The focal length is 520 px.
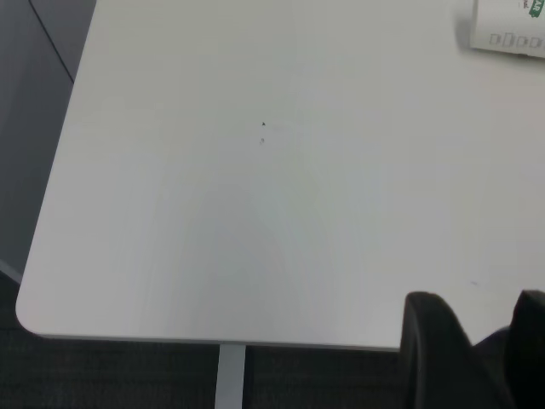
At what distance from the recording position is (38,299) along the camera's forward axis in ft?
1.572

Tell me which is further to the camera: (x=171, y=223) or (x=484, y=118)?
(x=484, y=118)

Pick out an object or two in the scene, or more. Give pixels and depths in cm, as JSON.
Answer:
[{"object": "cup", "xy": [511, 24], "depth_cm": 57.1}]

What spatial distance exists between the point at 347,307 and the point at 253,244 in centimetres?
10.5

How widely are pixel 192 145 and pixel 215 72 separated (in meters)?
0.100

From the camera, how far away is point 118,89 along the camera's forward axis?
0.583 metres

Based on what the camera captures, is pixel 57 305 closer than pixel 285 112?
Yes

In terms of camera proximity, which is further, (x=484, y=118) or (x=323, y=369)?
(x=323, y=369)

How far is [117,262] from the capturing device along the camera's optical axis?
1.615ft

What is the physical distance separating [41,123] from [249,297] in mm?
649

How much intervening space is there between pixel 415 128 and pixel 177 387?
36.56 inches

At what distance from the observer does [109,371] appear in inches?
49.39

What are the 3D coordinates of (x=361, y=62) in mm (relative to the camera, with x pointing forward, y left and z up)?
(594, -94, 168)

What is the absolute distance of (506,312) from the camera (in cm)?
46.1

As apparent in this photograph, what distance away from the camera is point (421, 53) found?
1.966 feet

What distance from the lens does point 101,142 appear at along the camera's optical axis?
55.2 cm

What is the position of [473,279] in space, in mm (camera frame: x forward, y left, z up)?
(477, -177, -62)

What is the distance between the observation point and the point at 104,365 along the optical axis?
1.261m
